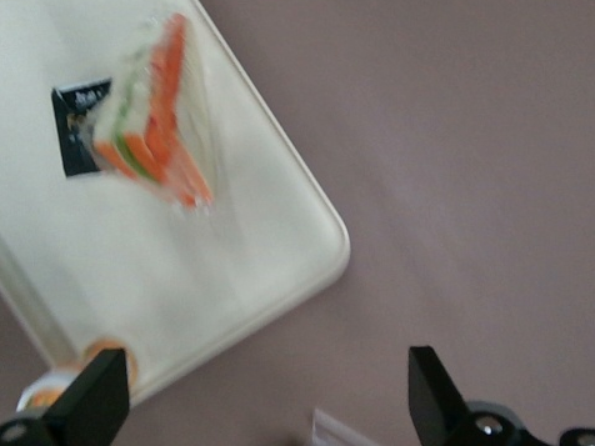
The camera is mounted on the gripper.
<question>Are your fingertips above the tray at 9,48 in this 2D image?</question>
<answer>No.</answer>
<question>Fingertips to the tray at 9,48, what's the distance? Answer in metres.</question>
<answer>0.376 metres.</answer>
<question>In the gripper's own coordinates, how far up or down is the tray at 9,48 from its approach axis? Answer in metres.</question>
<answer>Up: 0.136 metres.</answer>
